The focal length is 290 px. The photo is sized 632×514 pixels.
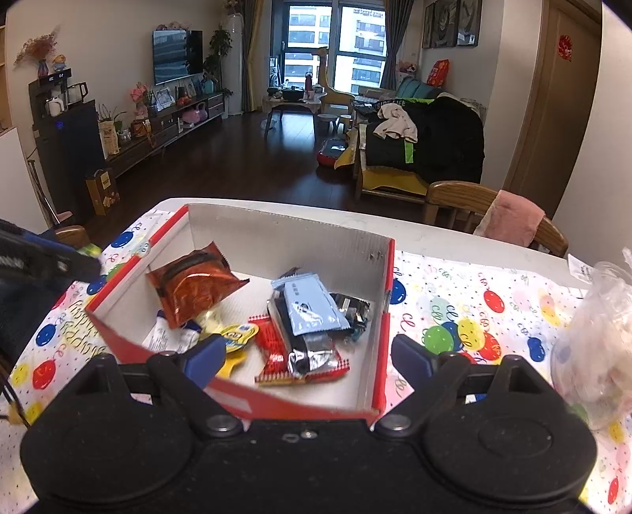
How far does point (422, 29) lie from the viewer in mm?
2919

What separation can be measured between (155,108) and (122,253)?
309.6 cm

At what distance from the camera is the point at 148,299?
12.73 inches

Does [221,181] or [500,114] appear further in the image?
[221,181]

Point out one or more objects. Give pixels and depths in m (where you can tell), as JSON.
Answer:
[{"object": "balloon-print cloth", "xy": [454, 301], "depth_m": 0.406}, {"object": "orange-brown packet", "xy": [194, 285], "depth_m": 0.289}, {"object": "clear plastic bag", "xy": [593, 336]}, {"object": "pink cloth", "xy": [510, 222], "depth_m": 0.662}, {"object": "light blue packet", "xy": [308, 305], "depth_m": 0.312}, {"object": "yellow cup", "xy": [237, 334], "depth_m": 0.318}]

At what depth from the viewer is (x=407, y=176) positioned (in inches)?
71.91

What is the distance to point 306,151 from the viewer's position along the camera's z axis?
9.472ft

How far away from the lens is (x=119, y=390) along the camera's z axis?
0.209 feet

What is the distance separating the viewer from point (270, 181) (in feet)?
7.578

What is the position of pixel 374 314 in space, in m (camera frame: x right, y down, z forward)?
(0.076, 0.054, 0.343)

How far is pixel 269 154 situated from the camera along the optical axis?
108.93 inches

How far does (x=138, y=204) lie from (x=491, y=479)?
8.064ft

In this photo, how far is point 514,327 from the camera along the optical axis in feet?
1.203

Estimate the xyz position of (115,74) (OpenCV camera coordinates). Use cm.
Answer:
(-190.5, -190.2, 192.4)

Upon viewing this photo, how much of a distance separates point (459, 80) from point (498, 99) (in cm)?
71.8

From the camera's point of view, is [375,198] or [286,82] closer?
[375,198]

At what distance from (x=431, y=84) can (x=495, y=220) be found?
257.0cm
